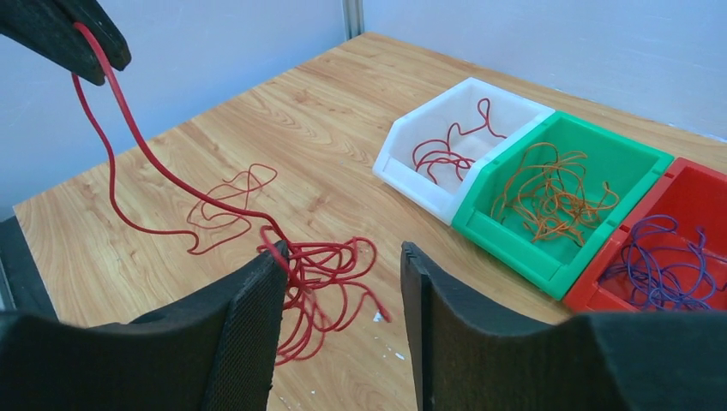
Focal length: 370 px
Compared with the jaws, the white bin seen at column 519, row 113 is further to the right in the image.
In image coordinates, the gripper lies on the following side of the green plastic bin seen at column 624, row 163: left.
